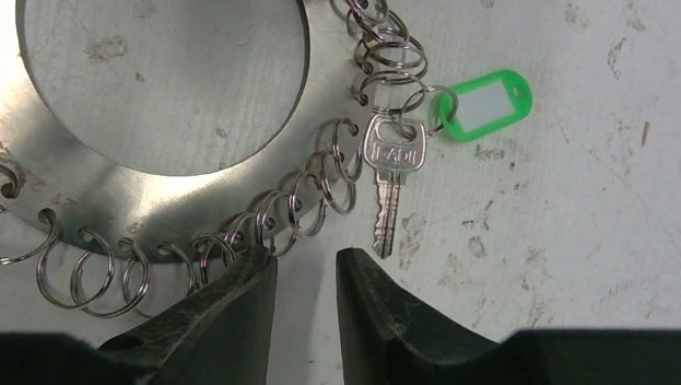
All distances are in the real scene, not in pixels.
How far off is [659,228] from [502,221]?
102 millimetres

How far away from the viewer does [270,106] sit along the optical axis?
0.522ft

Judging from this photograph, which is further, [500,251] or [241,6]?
[500,251]

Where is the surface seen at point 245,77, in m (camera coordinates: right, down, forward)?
(-0.031, -0.038, 0.155)

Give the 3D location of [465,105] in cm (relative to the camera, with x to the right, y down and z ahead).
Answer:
(4.8, -3.4, 18.7)

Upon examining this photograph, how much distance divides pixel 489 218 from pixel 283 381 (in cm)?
10.5

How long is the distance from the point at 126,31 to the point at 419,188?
115mm

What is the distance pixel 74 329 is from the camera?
0.136m

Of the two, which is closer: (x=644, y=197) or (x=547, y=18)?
(x=547, y=18)

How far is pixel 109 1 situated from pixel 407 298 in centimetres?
12.0

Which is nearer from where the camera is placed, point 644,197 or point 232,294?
point 232,294

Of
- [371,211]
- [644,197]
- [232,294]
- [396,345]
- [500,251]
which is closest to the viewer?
[396,345]

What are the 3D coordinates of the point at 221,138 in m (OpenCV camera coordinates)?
(-0.039, -0.018, 0.153)

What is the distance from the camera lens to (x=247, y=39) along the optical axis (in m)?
0.155

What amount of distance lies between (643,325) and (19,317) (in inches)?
10.68

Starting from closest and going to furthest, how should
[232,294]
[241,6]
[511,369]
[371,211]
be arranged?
[511,369] → [232,294] → [241,6] → [371,211]

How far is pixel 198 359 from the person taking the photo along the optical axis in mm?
64

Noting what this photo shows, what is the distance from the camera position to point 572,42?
215 mm

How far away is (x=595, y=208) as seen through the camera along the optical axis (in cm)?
22.6

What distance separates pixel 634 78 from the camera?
0.765 feet

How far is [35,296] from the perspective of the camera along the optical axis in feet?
0.432

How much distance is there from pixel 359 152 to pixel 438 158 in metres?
0.036

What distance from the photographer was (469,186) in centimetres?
19.5
